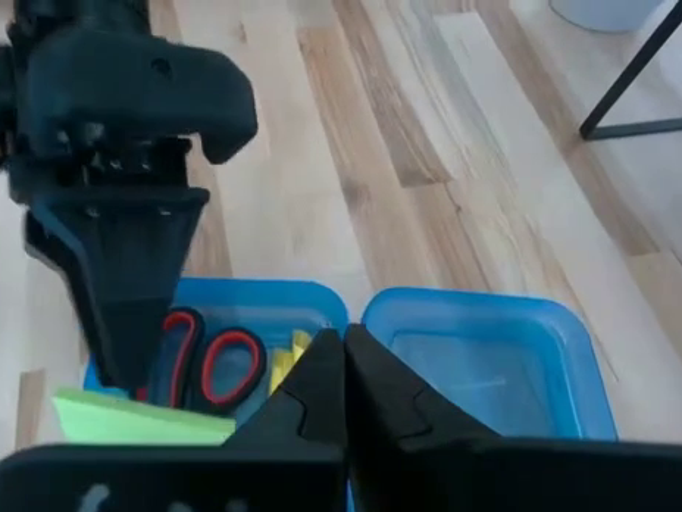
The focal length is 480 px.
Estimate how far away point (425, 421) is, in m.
0.064
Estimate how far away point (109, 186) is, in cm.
16.2
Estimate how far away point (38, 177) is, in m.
0.160
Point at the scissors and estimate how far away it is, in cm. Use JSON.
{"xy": [203, 347], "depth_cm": 28.4}
